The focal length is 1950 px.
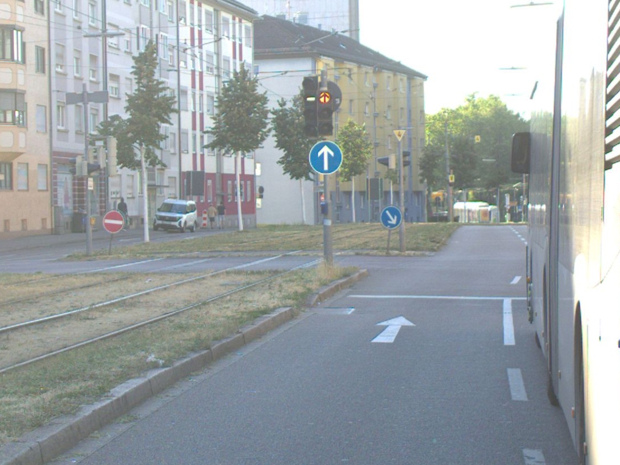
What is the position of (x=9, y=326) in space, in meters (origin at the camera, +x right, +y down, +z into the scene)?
(-3.75, 1.16, 24.19)

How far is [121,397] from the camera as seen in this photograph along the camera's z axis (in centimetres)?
1374

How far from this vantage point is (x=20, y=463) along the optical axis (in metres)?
10.4

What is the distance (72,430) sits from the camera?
11787 millimetres

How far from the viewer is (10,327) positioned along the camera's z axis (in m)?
24.0

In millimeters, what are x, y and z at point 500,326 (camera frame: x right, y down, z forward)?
(2395, 1162, 24544)

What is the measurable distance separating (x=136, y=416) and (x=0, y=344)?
730cm

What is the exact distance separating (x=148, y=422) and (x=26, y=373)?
355 centimetres

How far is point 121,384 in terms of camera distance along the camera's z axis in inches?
570

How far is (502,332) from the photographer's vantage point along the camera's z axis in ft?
77.2

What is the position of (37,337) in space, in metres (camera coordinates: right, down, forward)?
(-3.06, 1.17, 21.74)

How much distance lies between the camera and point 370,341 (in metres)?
21.5

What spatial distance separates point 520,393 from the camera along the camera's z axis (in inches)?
624

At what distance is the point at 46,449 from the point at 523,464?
2824mm

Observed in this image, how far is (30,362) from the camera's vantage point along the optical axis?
18261 millimetres
